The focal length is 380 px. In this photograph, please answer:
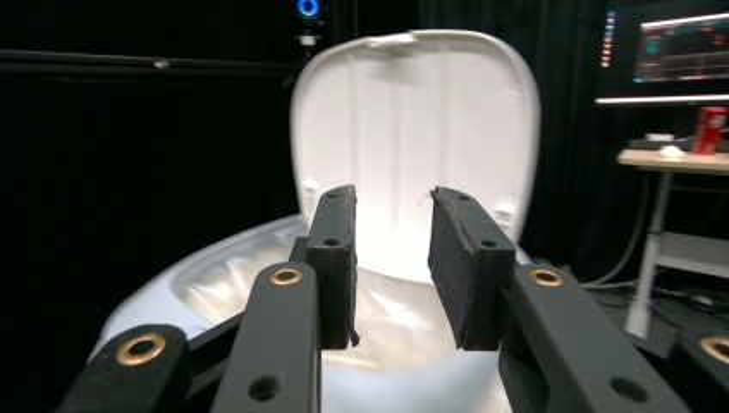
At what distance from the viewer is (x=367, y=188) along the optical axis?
26.2 cm

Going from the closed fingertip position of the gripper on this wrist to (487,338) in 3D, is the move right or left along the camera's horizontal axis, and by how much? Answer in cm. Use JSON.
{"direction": "right", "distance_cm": 1.8}

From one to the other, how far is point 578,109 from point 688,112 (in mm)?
425

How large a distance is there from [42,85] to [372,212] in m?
0.909

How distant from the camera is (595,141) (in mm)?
1740

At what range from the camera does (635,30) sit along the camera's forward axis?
4.586ft

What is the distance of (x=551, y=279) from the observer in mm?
73

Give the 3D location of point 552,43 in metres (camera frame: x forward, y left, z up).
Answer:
(1.771, -0.902, 0.775)

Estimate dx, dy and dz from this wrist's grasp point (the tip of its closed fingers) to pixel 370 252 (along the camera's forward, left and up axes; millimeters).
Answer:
(157, 4, -26)

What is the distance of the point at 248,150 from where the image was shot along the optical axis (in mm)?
1214

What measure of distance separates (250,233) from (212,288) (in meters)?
0.045

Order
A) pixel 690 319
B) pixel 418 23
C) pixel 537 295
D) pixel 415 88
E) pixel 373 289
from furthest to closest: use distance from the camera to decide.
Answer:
pixel 690 319
pixel 418 23
pixel 373 289
pixel 415 88
pixel 537 295

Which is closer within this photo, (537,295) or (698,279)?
(537,295)

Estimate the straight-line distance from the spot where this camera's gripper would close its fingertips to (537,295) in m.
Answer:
0.052

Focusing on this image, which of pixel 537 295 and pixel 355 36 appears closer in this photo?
pixel 537 295

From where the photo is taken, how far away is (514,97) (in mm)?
194

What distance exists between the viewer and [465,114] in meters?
0.211

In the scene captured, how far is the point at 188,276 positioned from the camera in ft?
0.733

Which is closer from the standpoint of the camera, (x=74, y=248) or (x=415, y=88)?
(x=415, y=88)

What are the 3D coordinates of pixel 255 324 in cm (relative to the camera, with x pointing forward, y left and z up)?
(5.9, 1.7, -1.9)

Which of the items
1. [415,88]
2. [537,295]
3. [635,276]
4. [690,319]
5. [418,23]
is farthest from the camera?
[635,276]

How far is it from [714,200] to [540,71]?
89.6 centimetres

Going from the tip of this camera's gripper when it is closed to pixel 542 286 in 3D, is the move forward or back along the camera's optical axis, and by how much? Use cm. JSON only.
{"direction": "back", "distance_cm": 4.3}

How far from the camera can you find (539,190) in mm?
1981

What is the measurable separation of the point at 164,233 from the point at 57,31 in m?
0.518

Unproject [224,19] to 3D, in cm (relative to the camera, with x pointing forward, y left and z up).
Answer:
(107.1, 40.2, 53.7)

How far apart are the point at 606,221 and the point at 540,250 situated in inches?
14.70
